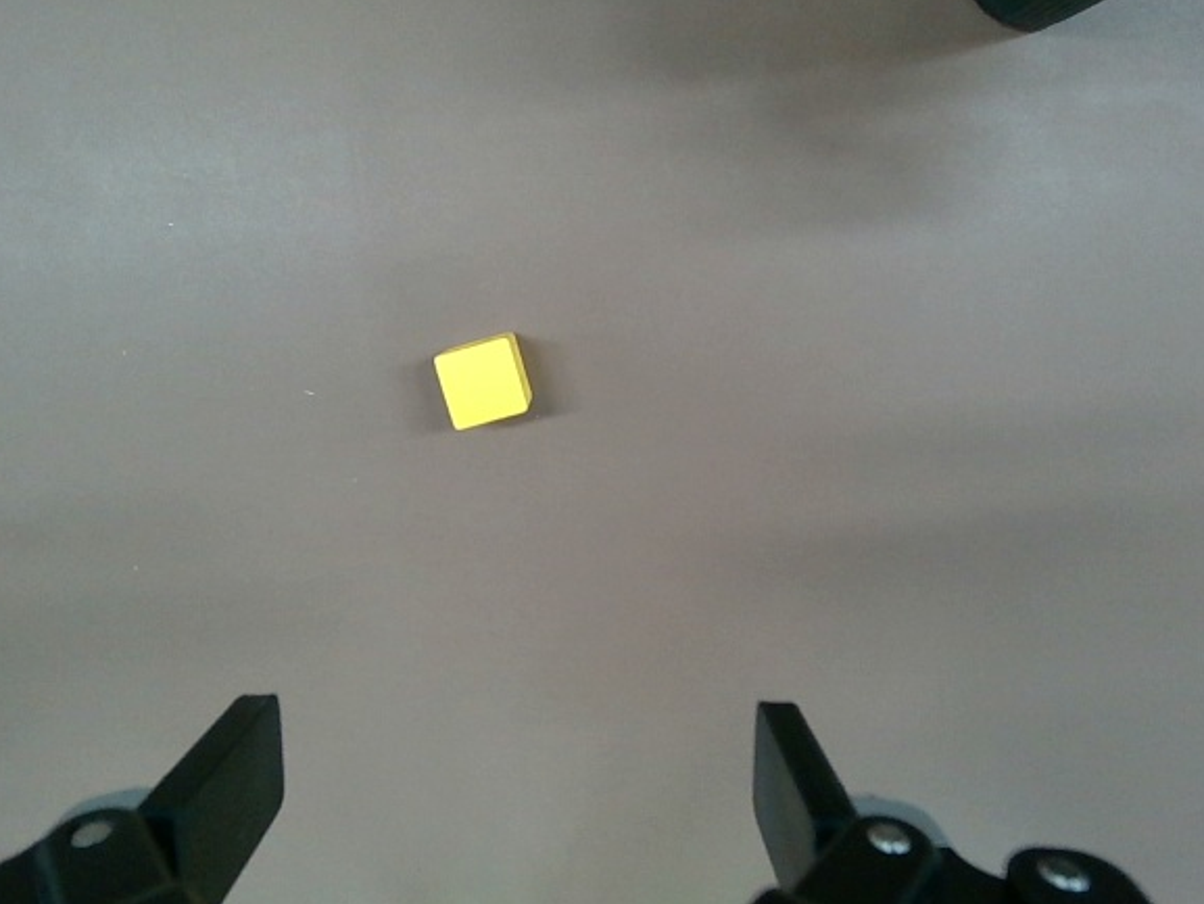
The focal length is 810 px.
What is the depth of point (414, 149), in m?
0.529
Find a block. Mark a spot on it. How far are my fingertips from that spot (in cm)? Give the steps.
Where the fingertips would meet: at (525, 721), depth ≈ 16.4 cm
Block: at (480, 383), depth ≈ 50.9 cm
Forward = object depth − fingertip depth = 50.9 − 16.4 = 34.5 cm
Right of the fingertips ≈ -5.1 cm
Down from the fingertips ≈ -8.7 cm
Distance = √(forward² + right² + down²) = √(34.5² + (-5.1)² + (-8.7)²) = 35.9 cm
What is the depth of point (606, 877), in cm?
63.7
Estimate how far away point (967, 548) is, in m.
0.580
